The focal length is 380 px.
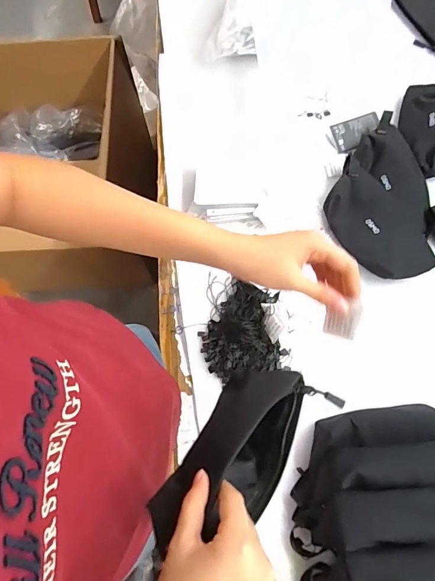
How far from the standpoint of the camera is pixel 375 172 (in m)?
0.611

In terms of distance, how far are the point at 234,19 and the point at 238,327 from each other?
59.0 centimetres

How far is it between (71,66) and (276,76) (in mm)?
675

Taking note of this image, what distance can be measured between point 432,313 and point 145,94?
122.0 centimetres

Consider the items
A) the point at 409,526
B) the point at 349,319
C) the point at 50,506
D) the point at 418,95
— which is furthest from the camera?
the point at 418,95

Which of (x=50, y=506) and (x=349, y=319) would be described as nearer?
(x=50, y=506)

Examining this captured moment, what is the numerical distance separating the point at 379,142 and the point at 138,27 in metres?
0.966

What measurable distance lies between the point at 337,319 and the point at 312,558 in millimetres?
297

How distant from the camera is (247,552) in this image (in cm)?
23.7

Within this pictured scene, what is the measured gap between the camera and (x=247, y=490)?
0.327 metres

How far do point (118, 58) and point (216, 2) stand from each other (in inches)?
15.15

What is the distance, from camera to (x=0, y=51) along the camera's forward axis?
1.042 metres

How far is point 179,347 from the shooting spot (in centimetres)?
55.4

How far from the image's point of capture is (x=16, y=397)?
20.1cm

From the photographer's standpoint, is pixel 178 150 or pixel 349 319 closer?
pixel 349 319

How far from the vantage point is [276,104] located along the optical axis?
701 millimetres

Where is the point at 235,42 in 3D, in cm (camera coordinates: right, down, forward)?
(3.5, -47.2, 71.6)

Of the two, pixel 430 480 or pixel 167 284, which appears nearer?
pixel 430 480

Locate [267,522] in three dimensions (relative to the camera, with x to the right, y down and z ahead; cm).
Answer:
(6.1, 28.4, 47.6)

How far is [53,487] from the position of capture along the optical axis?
0.243 meters

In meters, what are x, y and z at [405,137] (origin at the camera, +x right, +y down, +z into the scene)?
(0.315, -0.257, 0.632)

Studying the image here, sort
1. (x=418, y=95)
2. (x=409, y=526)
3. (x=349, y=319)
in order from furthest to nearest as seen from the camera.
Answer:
(x=418, y=95)
(x=409, y=526)
(x=349, y=319)

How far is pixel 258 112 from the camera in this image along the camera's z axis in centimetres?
70.6
